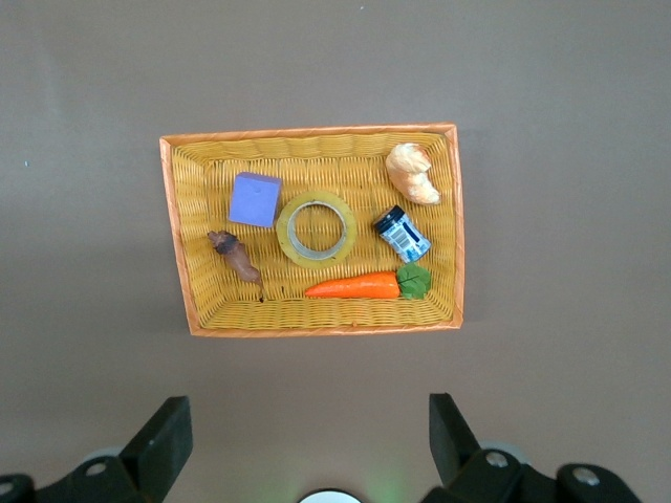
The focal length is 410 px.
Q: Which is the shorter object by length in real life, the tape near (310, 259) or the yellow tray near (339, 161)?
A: the tape
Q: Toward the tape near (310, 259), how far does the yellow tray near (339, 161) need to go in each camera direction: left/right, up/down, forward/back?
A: left 4.1 centimeters, down 14.2 centimeters, forward 0.1 centimeters
